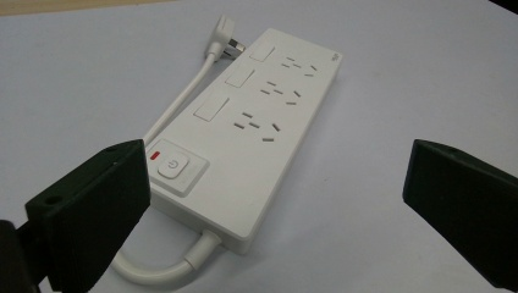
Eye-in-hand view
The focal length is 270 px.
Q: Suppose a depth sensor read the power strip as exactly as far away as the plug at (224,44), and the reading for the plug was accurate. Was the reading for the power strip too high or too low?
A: Too high.
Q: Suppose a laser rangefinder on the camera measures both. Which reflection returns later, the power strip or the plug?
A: The plug.
